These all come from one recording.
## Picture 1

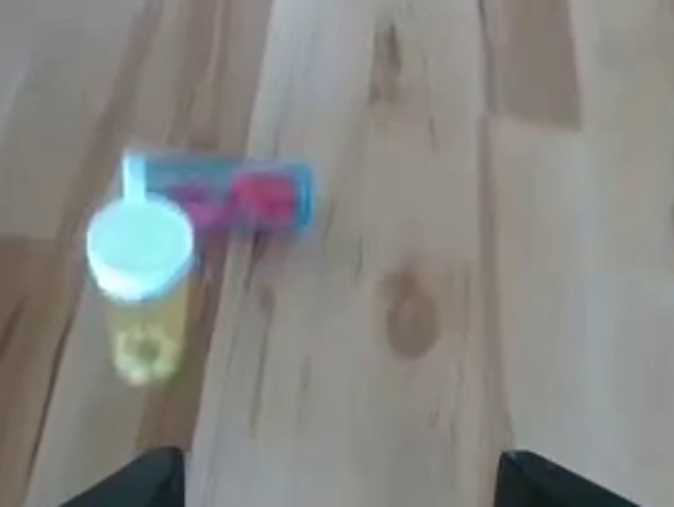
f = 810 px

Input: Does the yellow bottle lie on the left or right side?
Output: left
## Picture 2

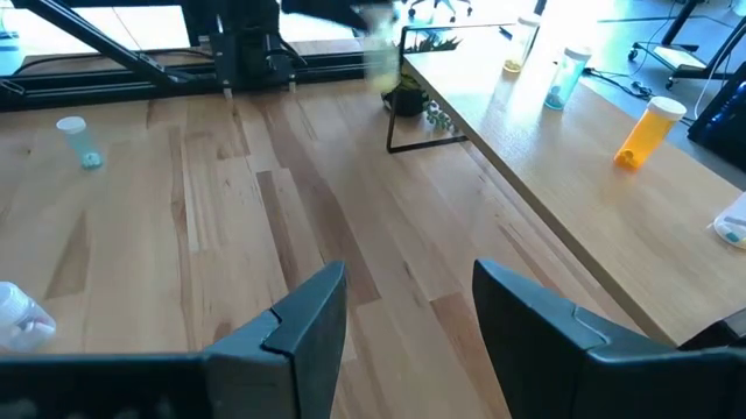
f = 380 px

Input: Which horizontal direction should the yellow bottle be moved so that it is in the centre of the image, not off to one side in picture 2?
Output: left
